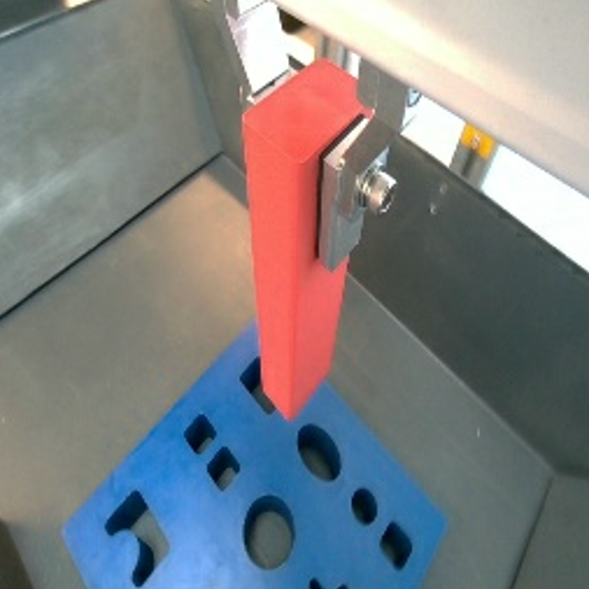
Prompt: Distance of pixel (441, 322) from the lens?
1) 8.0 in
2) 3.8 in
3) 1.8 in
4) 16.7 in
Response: 4

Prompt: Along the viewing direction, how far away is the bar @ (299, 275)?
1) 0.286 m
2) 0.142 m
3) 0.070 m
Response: 2

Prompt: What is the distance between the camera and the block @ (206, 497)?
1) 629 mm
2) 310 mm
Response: 2

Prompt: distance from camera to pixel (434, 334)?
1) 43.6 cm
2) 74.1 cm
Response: 1

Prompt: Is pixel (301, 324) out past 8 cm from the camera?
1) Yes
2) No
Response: 1

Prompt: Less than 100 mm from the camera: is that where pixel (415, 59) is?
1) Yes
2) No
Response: 1

